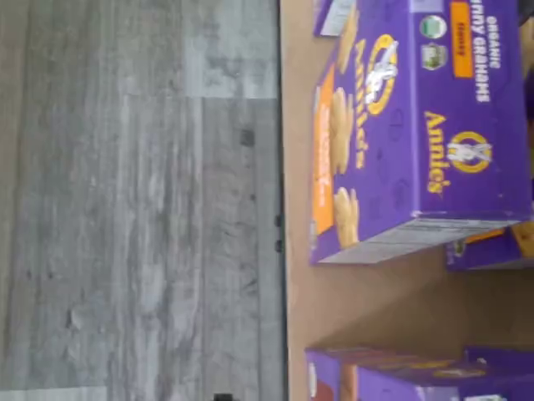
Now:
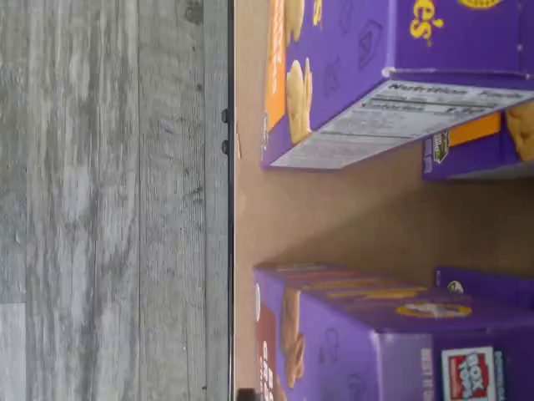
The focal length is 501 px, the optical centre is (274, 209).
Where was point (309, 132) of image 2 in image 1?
[356, 242]
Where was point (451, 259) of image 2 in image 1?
[477, 340]
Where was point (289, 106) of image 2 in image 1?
[338, 220]
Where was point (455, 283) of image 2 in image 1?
[480, 359]
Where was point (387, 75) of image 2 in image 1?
[415, 215]
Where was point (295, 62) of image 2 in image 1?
[342, 188]
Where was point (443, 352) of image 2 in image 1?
[466, 398]
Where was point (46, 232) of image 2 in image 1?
[126, 323]
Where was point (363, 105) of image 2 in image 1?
[398, 229]
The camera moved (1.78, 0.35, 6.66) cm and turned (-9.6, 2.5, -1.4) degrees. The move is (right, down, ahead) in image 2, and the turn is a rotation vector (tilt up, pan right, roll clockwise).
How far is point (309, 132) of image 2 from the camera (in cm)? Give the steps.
Same point in image 1: (356, 242)
Lens distortion: small
Corrected for the turn = (356, 242) rotated by (9.6, -2.5, 1.4) degrees = (334, 160)
Shift in y = 160 - 132 = 28 px
Pixels from centre = 160 - 209 = -49 px
Depth = (focal length * move down - pixels from centre * move ahead) / shift = (501 * 0.35 - (-49) * 6.66) / 28 = (175.35 - (-326.34)) / 28 = 501.69 / 28 = 17.9 cm
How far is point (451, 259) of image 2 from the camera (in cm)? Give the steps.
Same point in image 1: (477, 340)
Lens distortion: small
Corrected for the turn = (477, 340) rotated by (9.6, -2.5, 1.4) degrees = (444, 256)
Shift in x = 444 - 451 = -7 px, too small to triangulate
Depth by eye ~ 32.6 cm
